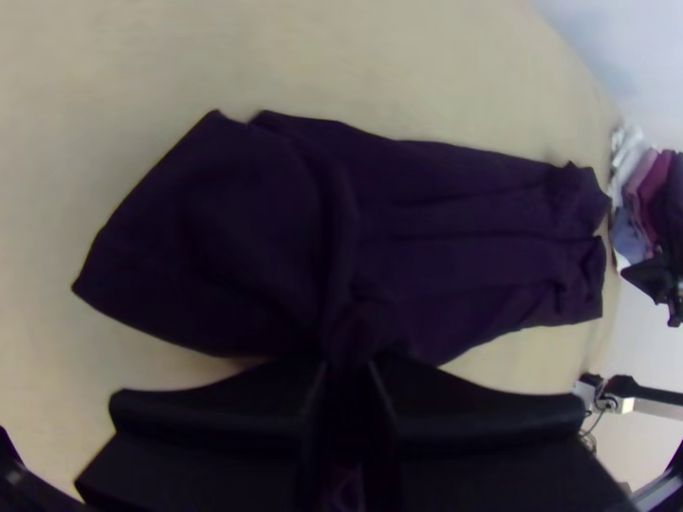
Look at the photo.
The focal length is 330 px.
How far from the camera would you say the point at [617, 371] is (inches)? Answer in a sentence.
The point at [617, 371] appears at a camera distance of 37 inches.

I want to know how far the point at [232, 108] is from the camera. Answer in inches. Answer in a sentence.
From the viewpoint of this photo, the point at [232, 108] is 6 inches away.

Estimate how far from the lens the point at [350, 189] is. Answer in inches. Answer in a sentence.
The depth of the point at [350, 189] is 7 inches.

